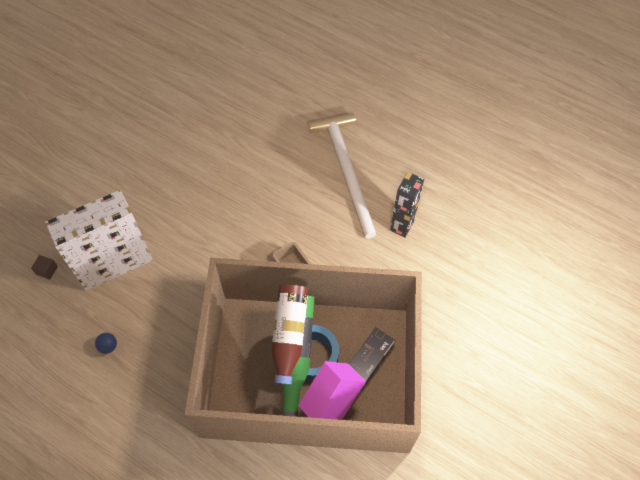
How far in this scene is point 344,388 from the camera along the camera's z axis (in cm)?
126.6

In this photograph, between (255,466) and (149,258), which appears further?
(149,258)

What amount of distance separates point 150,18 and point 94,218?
747 millimetres

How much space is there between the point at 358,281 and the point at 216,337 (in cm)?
30.5

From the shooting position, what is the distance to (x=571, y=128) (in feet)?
5.616

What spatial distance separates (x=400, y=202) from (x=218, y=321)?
439 millimetres

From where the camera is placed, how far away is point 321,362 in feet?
4.698

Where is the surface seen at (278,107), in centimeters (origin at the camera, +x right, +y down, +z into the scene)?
(-10.1, -32.2, 173.9)

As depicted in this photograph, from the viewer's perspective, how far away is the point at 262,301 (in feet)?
4.902

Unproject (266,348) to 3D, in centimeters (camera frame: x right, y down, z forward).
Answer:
(-10.8, 21.9, 144.6)

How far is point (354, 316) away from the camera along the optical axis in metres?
1.479

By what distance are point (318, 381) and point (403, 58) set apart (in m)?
0.916

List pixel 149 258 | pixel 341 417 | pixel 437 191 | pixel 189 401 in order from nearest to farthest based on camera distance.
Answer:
pixel 189 401 → pixel 341 417 → pixel 149 258 → pixel 437 191

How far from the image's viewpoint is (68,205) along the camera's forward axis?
5.271 ft

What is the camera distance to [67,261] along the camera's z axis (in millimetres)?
1388

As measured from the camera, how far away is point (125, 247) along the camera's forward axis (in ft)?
4.752

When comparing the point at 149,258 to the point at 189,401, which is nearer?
the point at 189,401
